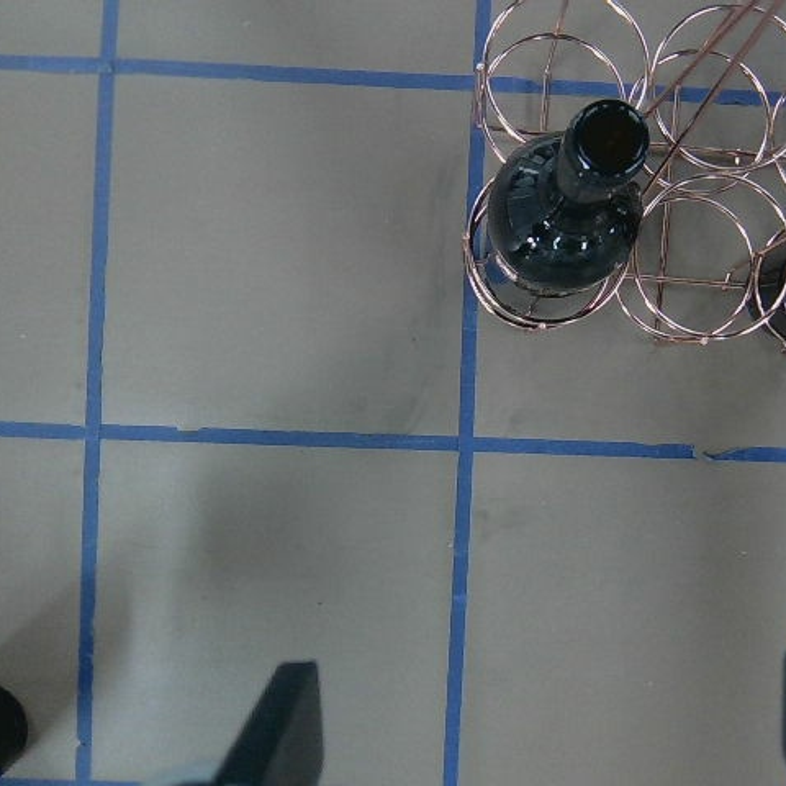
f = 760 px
Prompt: The gripper should point straight at the bottle near <564, 212>. How far must it move in each in-plane direction? Say it as you would aloud.
Response: Two centimetres right / twelve centimetres up.

Prompt: The bottle near <564, 212>: still ahead of the fingertips after they advance 30 centimetres in the direction they face?
Response: Nope.

